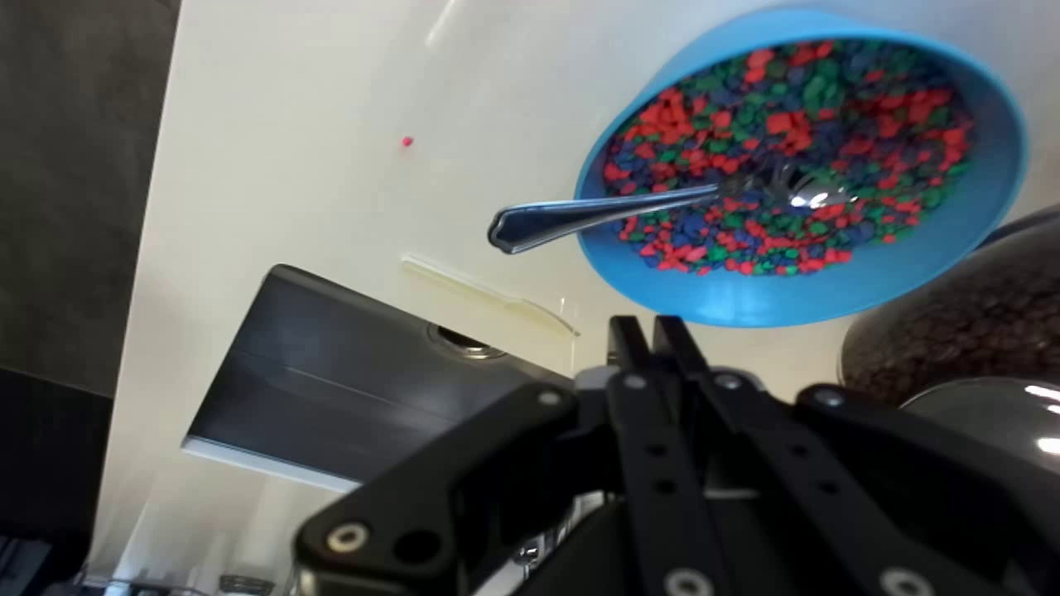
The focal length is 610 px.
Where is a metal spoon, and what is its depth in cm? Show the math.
Position in the image: (527, 224)
Opposite edges: (488, 232), (828, 181)
Apparent size = sqrt((828 - 488)^2 + (232 - 181)^2) = 344 px
Real size ≈ 15.7 cm
Depth = focal length * real size / apparent size = 610 * 15.7 / 344 = 27.8 cm
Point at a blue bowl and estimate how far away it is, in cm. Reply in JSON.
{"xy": [726, 299], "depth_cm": 33.6}
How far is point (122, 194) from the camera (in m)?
1.79
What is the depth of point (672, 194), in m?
0.27
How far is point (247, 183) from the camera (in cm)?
37.9
